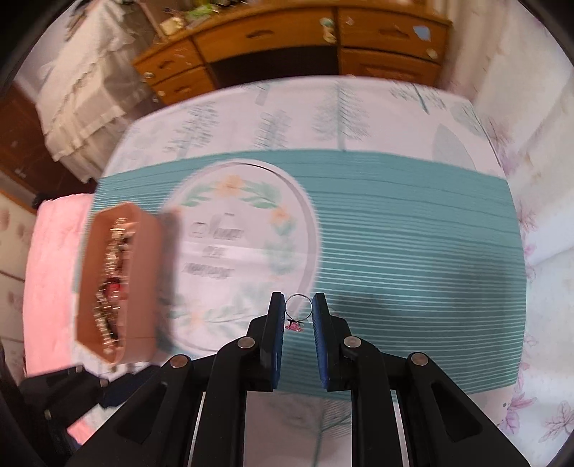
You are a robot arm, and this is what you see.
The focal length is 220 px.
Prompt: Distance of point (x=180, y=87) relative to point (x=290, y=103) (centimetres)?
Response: Approximately 83cm.

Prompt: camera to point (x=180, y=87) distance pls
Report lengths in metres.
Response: Approximately 0.66m.

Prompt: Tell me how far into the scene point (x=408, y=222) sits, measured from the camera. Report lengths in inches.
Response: Approximately 7in.

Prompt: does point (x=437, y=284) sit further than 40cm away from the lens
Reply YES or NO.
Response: NO.

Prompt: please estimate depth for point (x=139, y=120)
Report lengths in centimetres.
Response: Approximately 33cm.

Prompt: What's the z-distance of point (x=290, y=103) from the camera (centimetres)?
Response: Approximately 24cm.

